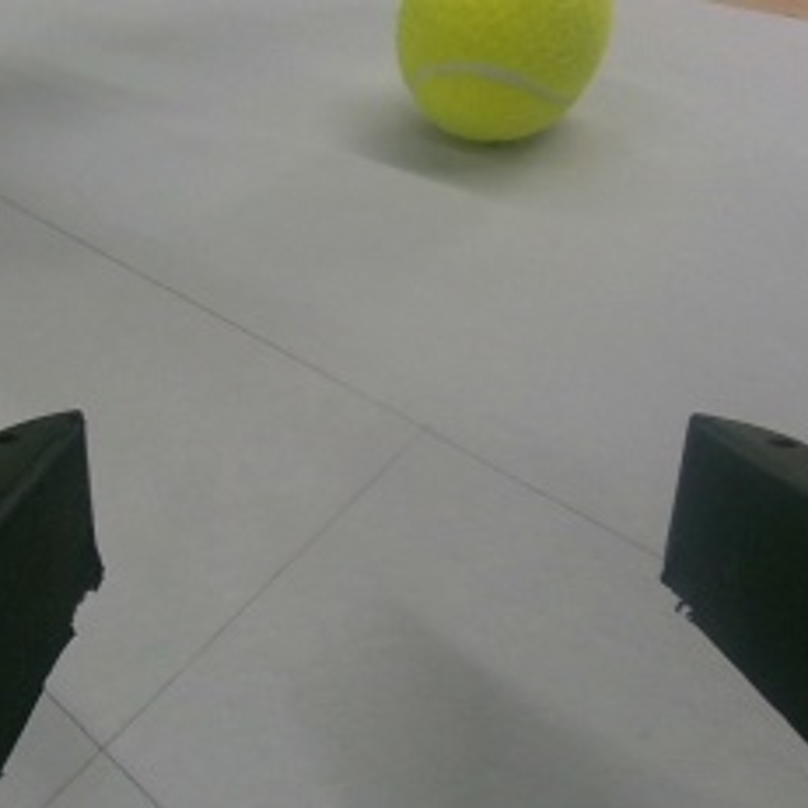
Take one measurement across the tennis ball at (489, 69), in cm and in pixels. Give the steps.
True size ~ 5.7 cm
Endpoints: (404, 69), (592, 69)
Apparent size = 592 - 404 = 188 px
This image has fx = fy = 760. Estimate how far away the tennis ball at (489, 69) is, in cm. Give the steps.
Distance = focal length * true size / apparent size = 760 * 5.7 / 188 = 23.0 cm
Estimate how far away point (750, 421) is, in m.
0.17
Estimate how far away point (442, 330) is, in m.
0.20
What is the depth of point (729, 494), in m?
0.09
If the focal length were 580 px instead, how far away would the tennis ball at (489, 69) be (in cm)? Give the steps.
Distance = focal length * true size / apparent size = 580 * 5.7 / 188 = 17.6 cm
